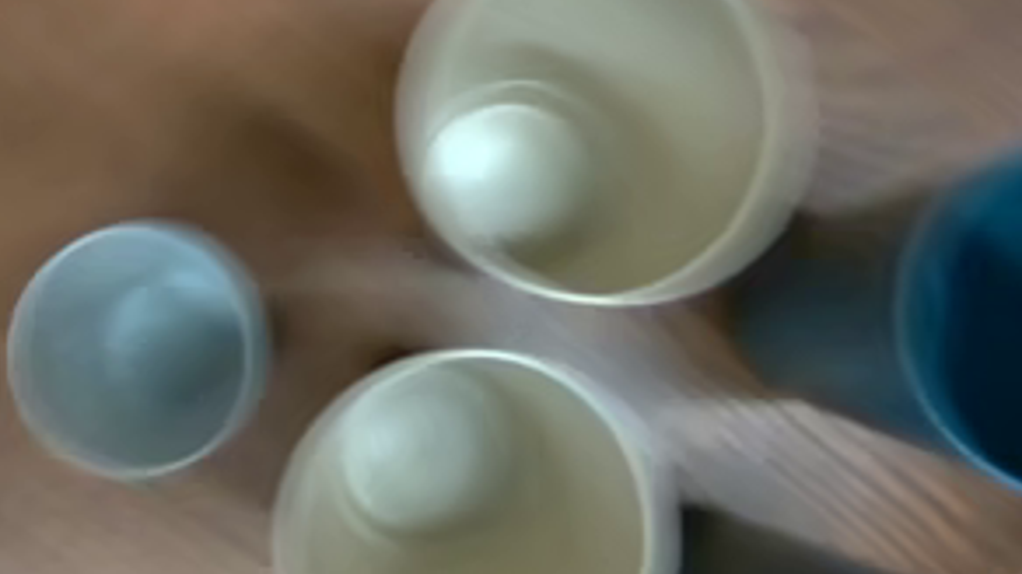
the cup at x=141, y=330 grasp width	9.9 cm
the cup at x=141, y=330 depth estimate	43.6 cm
